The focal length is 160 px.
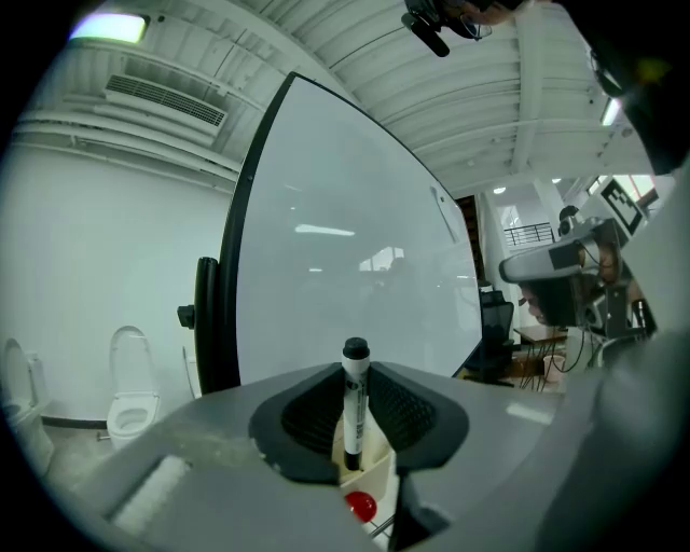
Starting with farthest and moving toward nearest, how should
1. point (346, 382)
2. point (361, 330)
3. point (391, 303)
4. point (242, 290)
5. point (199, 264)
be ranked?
1. point (391, 303)
2. point (361, 330)
3. point (242, 290)
4. point (199, 264)
5. point (346, 382)

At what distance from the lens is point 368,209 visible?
0.303 meters

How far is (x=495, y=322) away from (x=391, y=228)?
7.376 ft

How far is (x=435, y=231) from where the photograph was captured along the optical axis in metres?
0.512

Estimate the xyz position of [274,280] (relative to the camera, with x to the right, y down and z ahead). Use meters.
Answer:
(-0.084, 0.003, 0.172)

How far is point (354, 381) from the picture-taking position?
0.096 meters

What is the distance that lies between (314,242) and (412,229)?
299 millimetres

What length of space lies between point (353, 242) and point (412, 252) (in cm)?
19.0

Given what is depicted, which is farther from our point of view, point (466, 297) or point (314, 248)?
point (466, 297)

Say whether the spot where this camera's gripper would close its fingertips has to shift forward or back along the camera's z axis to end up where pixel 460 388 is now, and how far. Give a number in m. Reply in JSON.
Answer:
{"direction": "back", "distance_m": 0.054}

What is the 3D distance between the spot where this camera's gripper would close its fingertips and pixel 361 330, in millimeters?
135

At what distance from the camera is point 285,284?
180 millimetres

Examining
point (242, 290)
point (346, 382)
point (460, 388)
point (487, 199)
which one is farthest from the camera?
point (487, 199)

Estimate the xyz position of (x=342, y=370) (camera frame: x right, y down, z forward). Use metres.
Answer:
(-0.005, 0.059, 0.096)

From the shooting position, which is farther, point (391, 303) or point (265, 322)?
point (391, 303)

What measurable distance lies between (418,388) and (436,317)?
0.408 metres

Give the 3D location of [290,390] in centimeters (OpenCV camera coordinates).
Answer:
(-2.7, 5.2, 6.4)

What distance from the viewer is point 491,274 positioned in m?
2.240

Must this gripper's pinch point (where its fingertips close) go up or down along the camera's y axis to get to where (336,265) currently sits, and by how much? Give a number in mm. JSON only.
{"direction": "up", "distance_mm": 72}

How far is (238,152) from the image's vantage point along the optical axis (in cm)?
130.8

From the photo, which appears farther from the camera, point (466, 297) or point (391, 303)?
point (466, 297)

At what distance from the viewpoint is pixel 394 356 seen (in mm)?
279

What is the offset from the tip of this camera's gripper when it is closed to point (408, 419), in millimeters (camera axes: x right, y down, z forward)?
(20, 15, -49)

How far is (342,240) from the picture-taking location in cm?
24.7

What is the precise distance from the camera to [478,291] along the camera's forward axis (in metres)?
0.854

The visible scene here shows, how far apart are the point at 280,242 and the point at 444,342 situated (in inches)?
19.61

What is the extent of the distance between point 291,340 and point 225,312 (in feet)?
0.251
